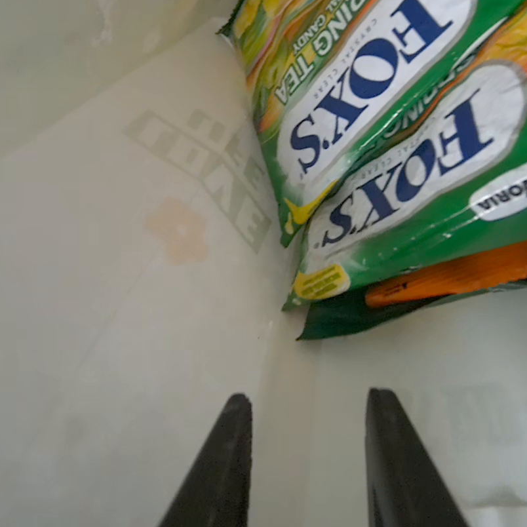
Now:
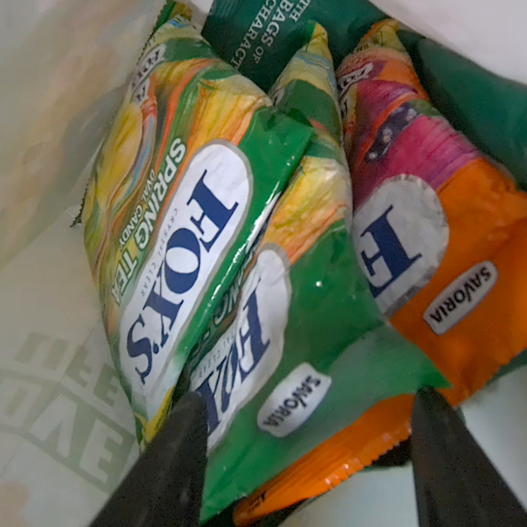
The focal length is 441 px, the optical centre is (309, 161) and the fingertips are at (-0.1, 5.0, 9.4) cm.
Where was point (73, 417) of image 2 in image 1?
[231, 186]
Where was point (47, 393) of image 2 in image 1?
[213, 159]
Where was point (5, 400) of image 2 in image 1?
[184, 151]
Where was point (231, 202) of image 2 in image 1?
[445, 20]
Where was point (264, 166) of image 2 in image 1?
out of view
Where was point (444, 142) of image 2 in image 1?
out of view
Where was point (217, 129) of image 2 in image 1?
out of view
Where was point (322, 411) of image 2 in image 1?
out of view
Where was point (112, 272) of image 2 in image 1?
[278, 74]
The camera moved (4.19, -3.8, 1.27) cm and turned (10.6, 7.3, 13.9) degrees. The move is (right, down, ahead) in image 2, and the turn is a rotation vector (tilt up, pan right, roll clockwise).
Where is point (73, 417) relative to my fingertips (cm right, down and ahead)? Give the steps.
In image 1: (231, 186)
Lens distortion: small, but non-square pixels can throw off triangulation
Depth by eye ≈ 17.4 cm
Right of the camera ≈ -9.3 cm
Down from the camera ≈ 9.4 cm
Offset = (right, down, depth) − fingertips = (-9.3, 9.4, 17.4) − (-0.1, 5.0, 9.4) = (-9.2, 4.4, 8.0) cm
Between the fingers? no
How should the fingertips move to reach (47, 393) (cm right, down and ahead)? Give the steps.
In image 1: (213, 159)
Lens distortion: small, but non-square pixels can throw off triangulation
Depth by eye ≈ 17.6 cm
Right of the camera ≈ -10.4 cm
Down from the camera ≈ 8.6 cm
Offset = (right, down, depth) − fingertips = (-10.4, 8.6, 17.6) − (-0.1, 5.0, 9.4) = (-10.3, 3.6, 8.2) cm
Between the fingers? no
